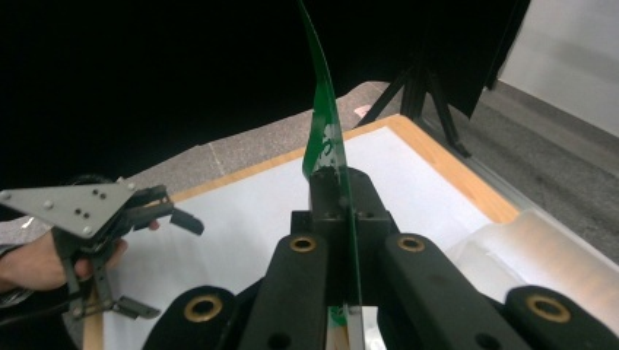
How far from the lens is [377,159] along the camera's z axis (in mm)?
530

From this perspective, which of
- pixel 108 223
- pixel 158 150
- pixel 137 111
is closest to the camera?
pixel 108 223

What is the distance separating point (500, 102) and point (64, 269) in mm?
1950

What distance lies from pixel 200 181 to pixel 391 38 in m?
1.082

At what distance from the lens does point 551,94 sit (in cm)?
154.6

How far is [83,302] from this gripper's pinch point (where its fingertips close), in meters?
0.287

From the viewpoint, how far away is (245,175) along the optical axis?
537mm

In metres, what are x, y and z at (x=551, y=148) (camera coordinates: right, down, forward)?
(1.115, -0.123, 1.450)

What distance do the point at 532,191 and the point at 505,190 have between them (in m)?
0.106

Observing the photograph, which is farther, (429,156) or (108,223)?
(429,156)

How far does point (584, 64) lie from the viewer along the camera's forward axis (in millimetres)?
1377

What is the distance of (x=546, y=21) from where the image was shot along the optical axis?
1.434m

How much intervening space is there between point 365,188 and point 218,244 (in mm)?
382

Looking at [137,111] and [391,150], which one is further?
[137,111]

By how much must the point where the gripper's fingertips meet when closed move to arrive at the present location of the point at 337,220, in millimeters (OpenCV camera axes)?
(-2, 5, -32)

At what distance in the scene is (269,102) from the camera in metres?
1.356

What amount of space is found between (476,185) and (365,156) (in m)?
0.181

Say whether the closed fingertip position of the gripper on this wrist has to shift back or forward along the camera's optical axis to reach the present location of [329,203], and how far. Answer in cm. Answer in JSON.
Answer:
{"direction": "back", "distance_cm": 2.3}

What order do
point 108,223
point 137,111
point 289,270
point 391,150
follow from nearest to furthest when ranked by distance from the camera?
point 289,270 < point 108,223 < point 391,150 < point 137,111

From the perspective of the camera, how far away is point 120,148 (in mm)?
1142

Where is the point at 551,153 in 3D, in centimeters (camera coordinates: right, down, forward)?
(109.4, -9.4, 142.3)

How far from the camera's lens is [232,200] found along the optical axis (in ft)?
1.603

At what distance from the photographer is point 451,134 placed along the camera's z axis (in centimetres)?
146.3

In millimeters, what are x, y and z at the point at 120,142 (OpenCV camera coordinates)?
(-674, -116, 1129)

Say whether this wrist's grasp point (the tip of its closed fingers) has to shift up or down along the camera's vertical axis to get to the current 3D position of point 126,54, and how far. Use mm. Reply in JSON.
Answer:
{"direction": "up", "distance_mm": 371}

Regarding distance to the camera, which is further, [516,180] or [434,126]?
[434,126]

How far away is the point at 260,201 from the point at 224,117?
2.913ft
